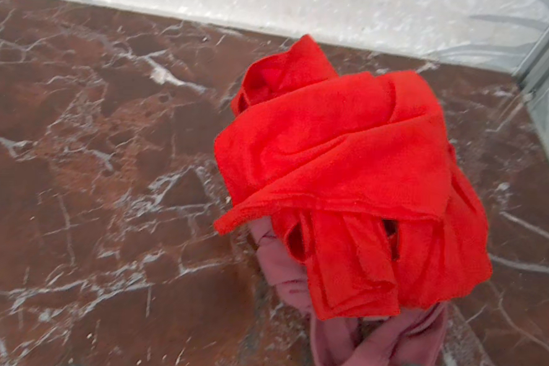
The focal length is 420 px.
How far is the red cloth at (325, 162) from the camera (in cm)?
31.2
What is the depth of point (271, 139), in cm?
31.7
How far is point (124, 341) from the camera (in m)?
0.30
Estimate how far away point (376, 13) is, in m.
0.54
